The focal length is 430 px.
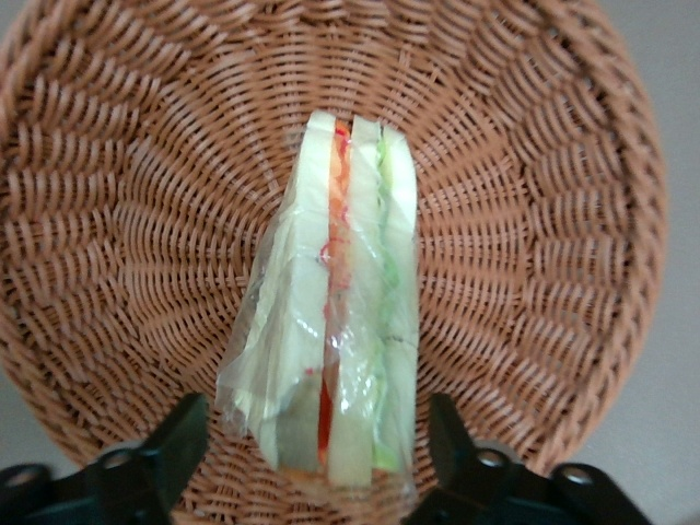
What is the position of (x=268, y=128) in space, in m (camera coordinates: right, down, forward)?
(-0.042, -0.069, 0.210)

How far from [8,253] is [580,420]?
265mm

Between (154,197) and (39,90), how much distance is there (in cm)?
6.2

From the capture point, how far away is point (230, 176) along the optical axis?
0.213 metres

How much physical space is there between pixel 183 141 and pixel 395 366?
0.513ft

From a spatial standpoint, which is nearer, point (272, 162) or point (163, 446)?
point (163, 446)

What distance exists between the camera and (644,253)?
6.89 inches

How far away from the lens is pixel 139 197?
21.4cm

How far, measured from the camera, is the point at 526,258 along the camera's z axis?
8.57 inches

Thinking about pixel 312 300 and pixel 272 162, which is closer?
pixel 312 300

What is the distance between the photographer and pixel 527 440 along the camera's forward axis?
0.198 m

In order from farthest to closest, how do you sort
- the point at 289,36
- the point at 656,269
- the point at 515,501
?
the point at 289,36 > the point at 656,269 > the point at 515,501

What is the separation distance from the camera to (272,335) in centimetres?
13.4

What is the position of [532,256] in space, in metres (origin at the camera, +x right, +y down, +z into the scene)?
(0.092, -0.006, 0.218)

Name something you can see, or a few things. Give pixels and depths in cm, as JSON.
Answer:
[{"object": "basket", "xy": [525, 252], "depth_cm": 21.7}, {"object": "sandwich", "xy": [334, 329], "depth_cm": 12.7}]

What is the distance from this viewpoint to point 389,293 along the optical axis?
0.472ft

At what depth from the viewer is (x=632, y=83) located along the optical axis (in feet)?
0.534

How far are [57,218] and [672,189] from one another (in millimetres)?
307
